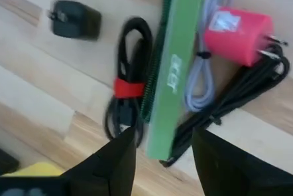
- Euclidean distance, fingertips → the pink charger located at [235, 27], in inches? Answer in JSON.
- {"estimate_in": 4.0}
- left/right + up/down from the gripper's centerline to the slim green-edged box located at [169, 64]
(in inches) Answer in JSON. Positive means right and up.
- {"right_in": 0.1, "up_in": 1.2}
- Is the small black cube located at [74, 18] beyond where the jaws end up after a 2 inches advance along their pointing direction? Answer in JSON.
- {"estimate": true}
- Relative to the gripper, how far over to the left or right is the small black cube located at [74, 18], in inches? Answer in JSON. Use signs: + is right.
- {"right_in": -2.9}
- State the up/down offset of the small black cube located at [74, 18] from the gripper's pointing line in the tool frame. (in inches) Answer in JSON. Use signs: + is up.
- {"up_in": 2.3}
